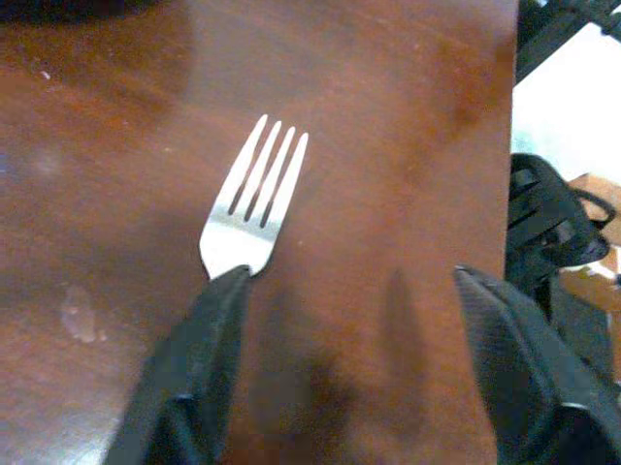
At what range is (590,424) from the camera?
0.063 meters

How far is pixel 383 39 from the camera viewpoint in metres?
0.215

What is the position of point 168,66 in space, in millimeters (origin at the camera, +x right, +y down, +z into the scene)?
(-59, -67, 161)

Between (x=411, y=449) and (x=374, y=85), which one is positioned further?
(x=374, y=85)

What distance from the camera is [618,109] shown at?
0.795m

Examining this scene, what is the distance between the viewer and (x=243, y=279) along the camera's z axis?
0.319 feet

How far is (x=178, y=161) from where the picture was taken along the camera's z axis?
0.465ft

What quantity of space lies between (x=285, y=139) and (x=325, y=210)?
35mm

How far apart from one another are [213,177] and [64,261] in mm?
54

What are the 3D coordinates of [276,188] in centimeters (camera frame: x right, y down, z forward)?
(-1.3, -1.5, 14.7)

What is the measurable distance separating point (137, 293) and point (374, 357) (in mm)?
80

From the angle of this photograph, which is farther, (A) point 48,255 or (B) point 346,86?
(B) point 346,86

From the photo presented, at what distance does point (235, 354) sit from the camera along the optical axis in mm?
89

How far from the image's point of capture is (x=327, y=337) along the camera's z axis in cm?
13.2

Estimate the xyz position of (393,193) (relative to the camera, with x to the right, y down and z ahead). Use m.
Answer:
(0.035, -0.015, 0.168)

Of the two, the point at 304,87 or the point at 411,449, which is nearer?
the point at 411,449

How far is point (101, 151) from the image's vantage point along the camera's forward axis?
0.135 metres

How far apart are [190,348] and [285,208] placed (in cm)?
7.8

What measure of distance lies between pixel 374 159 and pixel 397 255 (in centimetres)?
4.6

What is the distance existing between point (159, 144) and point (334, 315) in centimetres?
8.8

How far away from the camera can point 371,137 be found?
7.06 inches
